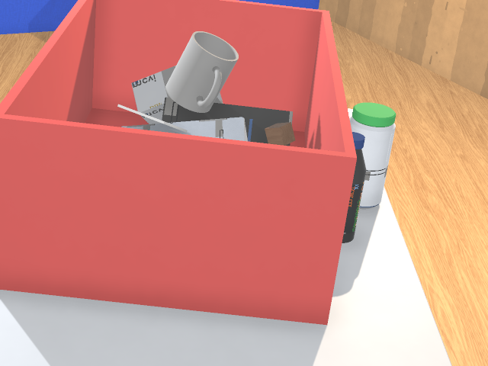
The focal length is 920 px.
<question>From the camera's point of view, is the cube seen at (280, 133) more than 2000 mm away? Format: JSON</question>
<answer>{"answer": false}</answer>
<question>What's the camera's distance to the mug seen at (201, 72), in mm? Format: JSON</question>
<answer>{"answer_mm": 1350}</answer>
<question>closer to camera: the point at (177, 205) or the point at (393, 59)? Format: JSON</question>
<answer>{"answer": "point at (177, 205)"}</answer>
<question>How far off is the point at (319, 316) from whoever took this picture, in mm? Format: JSON</question>
<answer>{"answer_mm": 1096}</answer>
<question>How far do you reckon the point at (177, 205) is from the point at (319, 316), in mm? Format: JSON</question>
<answer>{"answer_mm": 220}</answer>
<question>I'm wondering how far the mug seen at (201, 72) is from the cube seen at (280, 133). [mm] Format: JSON</question>
<answer>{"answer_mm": 149}</answer>
<question>Estimate the camera's range to the point at (300, 238). [mm] Format: JSON</question>
<answer>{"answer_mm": 1051}</answer>
<question>The point at (330, 217) to the point at (66, 126), how far, in mm? Format: JSON</question>
<answer>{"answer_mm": 308}</answer>
